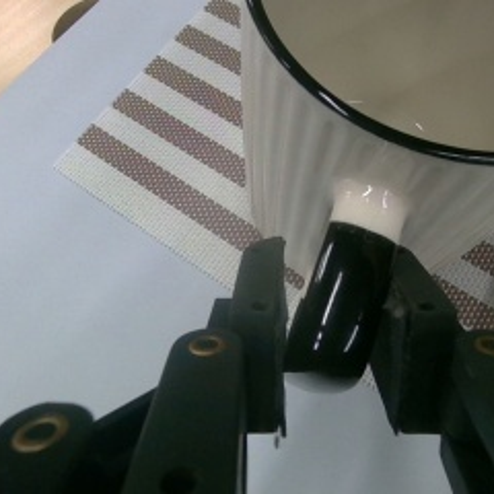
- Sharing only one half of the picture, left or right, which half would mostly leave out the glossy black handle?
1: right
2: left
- 2: left
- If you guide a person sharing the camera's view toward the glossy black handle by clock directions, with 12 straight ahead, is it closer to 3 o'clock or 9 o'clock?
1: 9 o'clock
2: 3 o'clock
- 2: 3 o'clock
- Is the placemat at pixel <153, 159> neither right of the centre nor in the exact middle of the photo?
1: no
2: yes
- 2: yes
